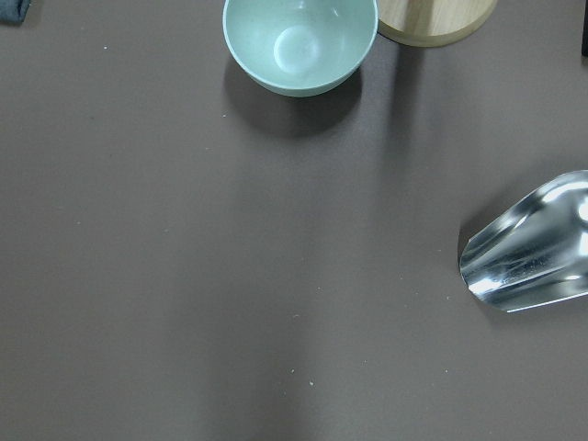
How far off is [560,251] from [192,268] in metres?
0.319

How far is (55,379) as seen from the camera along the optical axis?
0.380 metres

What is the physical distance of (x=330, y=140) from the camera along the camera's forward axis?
40.4 centimetres

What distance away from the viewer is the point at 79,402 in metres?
0.376

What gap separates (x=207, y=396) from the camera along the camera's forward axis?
0.373 m

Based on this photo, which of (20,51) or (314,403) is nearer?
(314,403)

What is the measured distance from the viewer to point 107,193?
0.404m

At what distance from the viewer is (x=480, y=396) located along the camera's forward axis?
0.364 metres

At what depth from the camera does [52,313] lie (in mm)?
389

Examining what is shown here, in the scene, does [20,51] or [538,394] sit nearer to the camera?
[538,394]

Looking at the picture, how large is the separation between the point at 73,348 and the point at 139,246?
107mm

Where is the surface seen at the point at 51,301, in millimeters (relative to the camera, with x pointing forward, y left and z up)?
(391, 224, -76)

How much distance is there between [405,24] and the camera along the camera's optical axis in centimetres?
41.0

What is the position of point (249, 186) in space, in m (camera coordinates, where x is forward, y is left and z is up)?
(0.400, 0.043, 0.030)

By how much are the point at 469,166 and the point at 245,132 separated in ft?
0.698

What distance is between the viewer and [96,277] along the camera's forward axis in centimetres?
39.3

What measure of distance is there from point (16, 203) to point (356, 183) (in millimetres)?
325

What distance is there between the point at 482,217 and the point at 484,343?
0.365 ft

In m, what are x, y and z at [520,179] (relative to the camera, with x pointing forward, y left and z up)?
(0.390, -0.207, 0.036)

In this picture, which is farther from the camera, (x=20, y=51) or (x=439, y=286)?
(x=20, y=51)

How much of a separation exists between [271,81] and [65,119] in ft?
0.679
